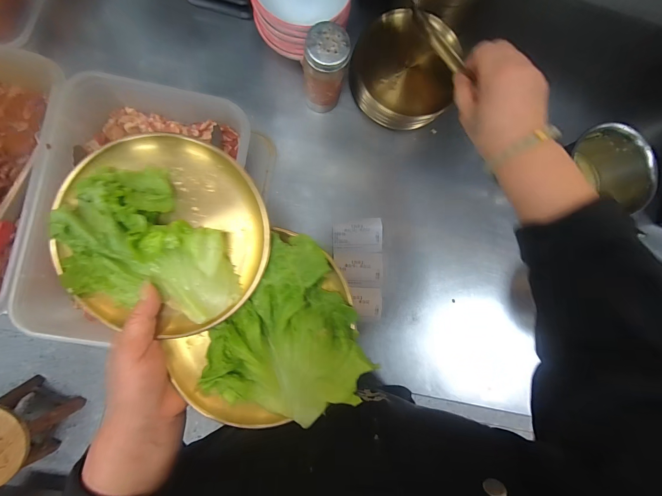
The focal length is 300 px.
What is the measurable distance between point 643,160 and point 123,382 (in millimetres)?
705

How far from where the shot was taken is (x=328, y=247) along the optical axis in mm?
466

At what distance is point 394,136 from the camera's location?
501 millimetres

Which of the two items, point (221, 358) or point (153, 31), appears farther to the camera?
point (153, 31)

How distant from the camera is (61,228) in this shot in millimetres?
228

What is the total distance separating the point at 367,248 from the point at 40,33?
58.4 centimetres

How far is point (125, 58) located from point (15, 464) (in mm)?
1226

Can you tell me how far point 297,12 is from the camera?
1.392ft

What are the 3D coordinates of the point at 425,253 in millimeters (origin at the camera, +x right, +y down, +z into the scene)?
(157, 9, 500)

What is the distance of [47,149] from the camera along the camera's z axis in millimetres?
332

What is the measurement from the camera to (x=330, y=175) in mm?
483

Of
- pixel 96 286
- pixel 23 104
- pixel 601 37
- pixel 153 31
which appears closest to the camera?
pixel 96 286

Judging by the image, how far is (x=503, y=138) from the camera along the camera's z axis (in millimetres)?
283

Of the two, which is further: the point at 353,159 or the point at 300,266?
the point at 353,159

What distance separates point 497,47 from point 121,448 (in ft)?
1.553

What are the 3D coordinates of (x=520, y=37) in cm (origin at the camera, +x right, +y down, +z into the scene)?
(37.0, -41.2, 58.7)

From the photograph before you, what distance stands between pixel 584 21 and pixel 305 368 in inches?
29.71

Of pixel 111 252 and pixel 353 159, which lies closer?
pixel 111 252

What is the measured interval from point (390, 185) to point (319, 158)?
123 mm

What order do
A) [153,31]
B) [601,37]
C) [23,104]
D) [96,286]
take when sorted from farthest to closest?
[601,37], [153,31], [23,104], [96,286]

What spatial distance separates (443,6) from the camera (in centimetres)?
49.2

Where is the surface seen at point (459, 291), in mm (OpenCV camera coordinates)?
(214, 74, 502)

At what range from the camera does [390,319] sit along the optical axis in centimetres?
48.1
